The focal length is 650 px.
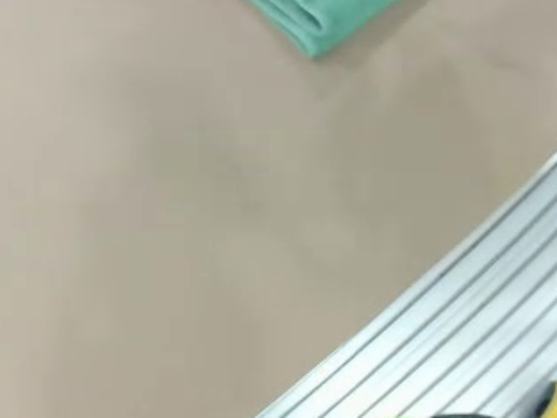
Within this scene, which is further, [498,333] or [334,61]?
[498,333]

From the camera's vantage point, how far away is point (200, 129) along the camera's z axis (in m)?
0.659

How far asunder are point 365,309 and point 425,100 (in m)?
0.221

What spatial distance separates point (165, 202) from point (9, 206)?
0.572ft

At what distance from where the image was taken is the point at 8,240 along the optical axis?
2.135 ft

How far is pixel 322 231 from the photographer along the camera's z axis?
63.3cm

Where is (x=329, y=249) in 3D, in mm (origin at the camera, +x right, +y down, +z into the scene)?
(50, 39, 630)

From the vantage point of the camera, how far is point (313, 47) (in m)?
0.665

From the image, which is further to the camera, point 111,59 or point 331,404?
point 331,404

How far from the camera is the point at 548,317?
740mm

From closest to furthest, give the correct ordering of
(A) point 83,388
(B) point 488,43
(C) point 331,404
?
1. (A) point 83,388
2. (B) point 488,43
3. (C) point 331,404

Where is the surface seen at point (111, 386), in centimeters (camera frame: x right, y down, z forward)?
(-16.6, 17.7, 61.7)

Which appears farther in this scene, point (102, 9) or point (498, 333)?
point (498, 333)

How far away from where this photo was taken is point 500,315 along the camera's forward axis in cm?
74.3

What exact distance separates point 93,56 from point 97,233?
0.198m

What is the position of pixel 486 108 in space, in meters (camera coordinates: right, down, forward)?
(0.216, -0.106, 0.647)

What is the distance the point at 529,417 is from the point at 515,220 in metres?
0.238

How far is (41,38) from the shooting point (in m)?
0.692

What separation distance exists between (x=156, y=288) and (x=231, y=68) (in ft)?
0.788

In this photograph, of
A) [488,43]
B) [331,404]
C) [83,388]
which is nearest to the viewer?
[83,388]

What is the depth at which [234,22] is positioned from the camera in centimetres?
67.9

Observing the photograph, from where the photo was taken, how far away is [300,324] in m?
0.618

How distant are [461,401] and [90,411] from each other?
42.6 centimetres
